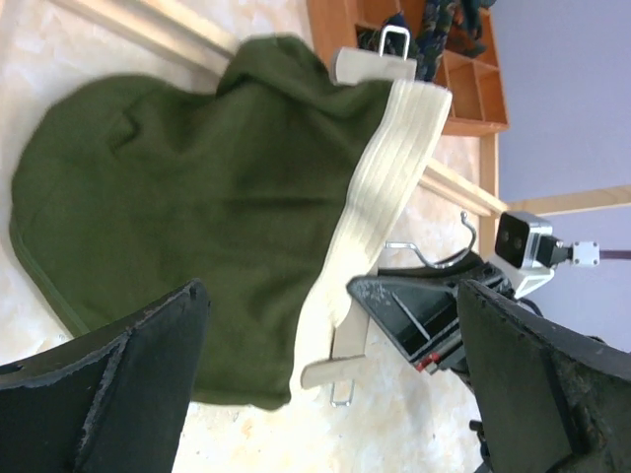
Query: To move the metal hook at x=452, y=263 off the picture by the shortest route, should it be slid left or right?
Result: Right.
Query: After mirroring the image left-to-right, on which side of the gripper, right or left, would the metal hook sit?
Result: Left.
